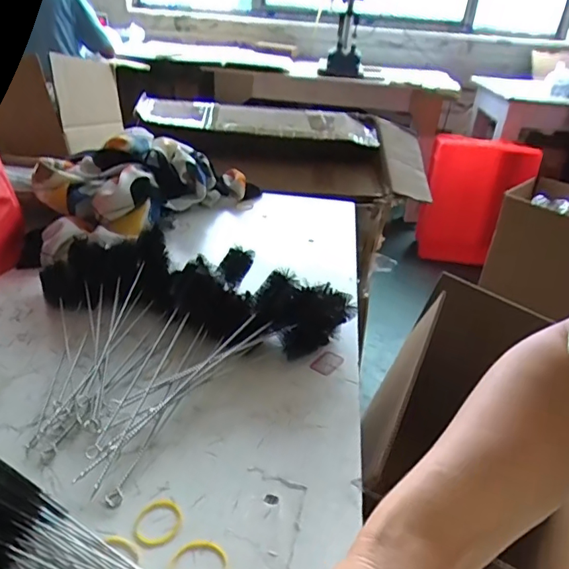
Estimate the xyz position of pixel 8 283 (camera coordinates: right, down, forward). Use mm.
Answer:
(-349, -1, 619)

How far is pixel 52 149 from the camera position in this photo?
1.129m

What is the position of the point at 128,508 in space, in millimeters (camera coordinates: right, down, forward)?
(-115, 165, 360)

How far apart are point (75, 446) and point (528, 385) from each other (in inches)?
13.48

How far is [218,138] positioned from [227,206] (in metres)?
0.319

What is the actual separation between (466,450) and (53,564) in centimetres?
26.4

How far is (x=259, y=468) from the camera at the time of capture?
0.395 metres

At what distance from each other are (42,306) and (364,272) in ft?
2.156

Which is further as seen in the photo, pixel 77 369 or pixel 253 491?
pixel 77 369

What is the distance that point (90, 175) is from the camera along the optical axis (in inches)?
29.81

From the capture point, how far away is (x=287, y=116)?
45.99 inches

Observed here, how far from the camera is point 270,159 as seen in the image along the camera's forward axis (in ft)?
3.783

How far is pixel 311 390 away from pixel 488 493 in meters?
0.244

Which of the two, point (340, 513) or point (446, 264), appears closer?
point (340, 513)

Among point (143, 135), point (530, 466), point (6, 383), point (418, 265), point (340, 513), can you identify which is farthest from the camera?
point (418, 265)

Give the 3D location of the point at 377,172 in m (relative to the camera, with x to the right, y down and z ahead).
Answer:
(0.212, -0.256, 1.116)

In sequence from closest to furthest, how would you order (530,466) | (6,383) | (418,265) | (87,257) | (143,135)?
1. (530,466)
2. (6,383)
3. (87,257)
4. (143,135)
5. (418,265)

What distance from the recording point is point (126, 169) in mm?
771

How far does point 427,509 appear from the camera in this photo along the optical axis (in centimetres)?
22.4

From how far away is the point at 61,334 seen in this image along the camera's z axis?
52.5cm

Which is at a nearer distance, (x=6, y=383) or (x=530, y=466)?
(x=530, y=466)

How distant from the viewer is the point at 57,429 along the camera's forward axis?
417 millimetres

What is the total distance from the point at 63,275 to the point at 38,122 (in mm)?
701
